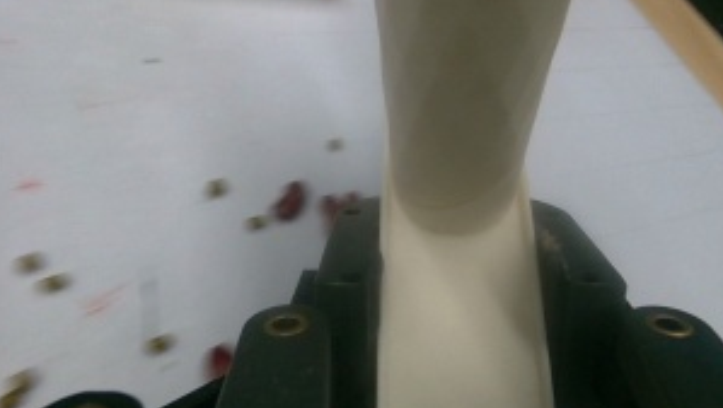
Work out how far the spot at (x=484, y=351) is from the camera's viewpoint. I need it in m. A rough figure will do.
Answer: Looks like 0.08 m.
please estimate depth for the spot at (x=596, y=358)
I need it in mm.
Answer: About 75 mm from the camera.
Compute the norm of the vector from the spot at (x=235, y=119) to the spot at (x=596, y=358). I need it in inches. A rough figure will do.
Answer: approx 6 in
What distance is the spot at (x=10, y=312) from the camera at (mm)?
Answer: It's about 136 mm away.
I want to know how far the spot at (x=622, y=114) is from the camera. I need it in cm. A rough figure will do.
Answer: I'd estimate 24 cm.
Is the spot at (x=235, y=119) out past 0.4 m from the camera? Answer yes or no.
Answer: no
